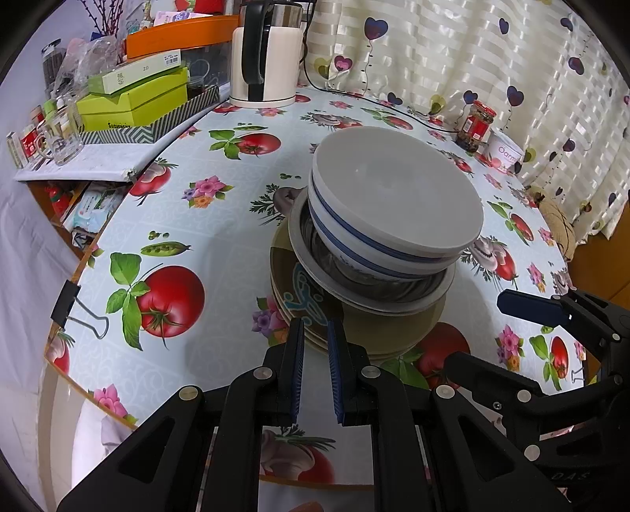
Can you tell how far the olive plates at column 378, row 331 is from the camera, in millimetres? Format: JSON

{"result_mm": 156}

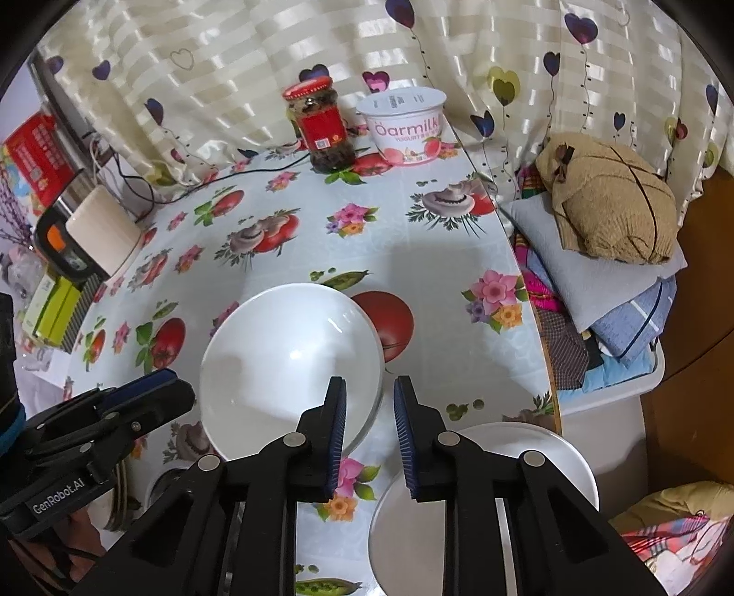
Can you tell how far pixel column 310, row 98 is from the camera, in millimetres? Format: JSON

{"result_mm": 261}

